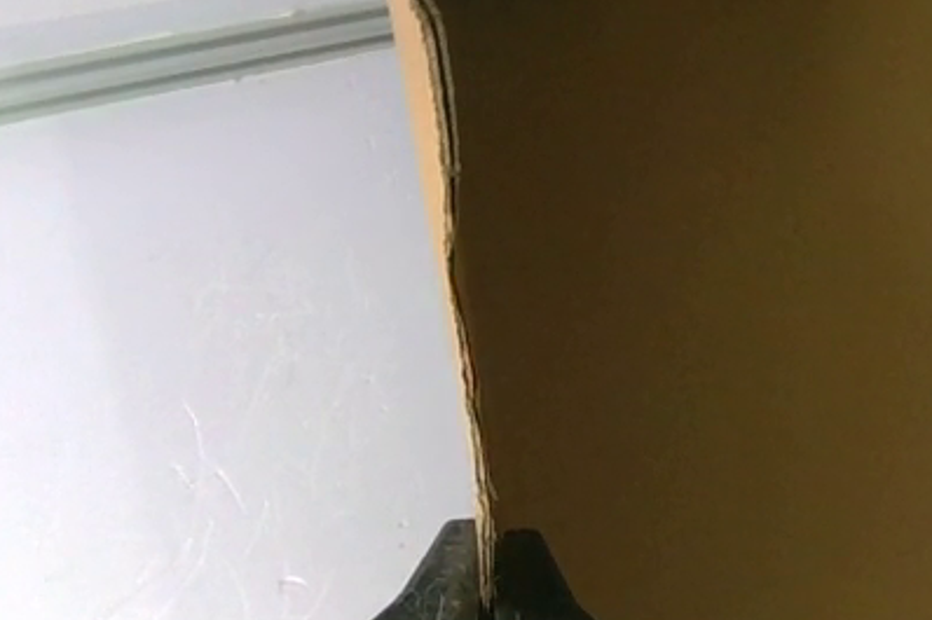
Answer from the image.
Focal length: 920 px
I need the distance from the fingertips to the box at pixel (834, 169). No need to be exact. Tell me briefly. It's 5 inches.
